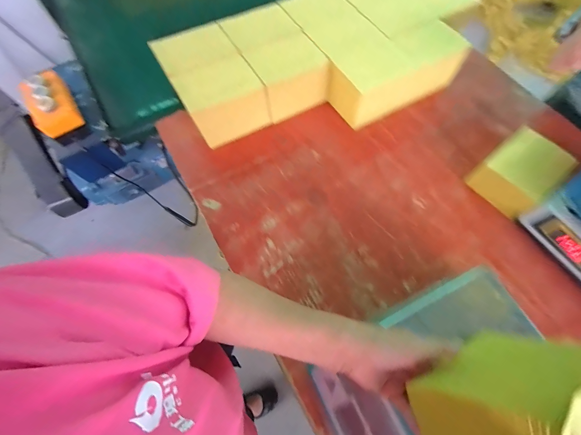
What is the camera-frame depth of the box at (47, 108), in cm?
58.6
